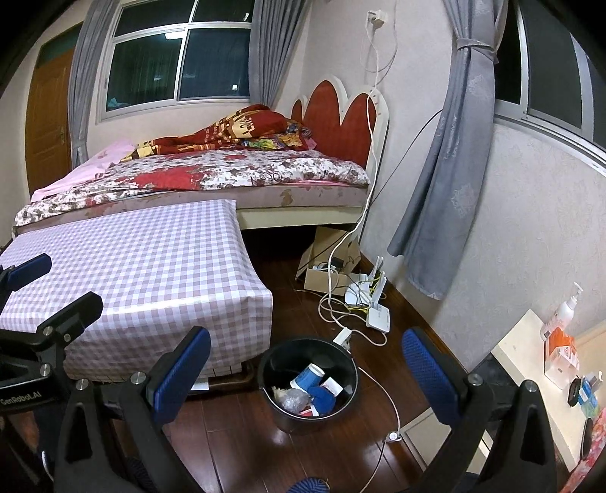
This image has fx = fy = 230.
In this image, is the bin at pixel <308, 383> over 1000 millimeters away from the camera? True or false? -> False
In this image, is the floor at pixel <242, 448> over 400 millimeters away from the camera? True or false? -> True
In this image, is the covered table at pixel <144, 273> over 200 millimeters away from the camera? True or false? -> True
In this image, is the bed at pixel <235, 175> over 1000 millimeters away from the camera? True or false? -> False
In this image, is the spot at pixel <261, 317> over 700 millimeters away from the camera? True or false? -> False
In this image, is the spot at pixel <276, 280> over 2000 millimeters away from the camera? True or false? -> False
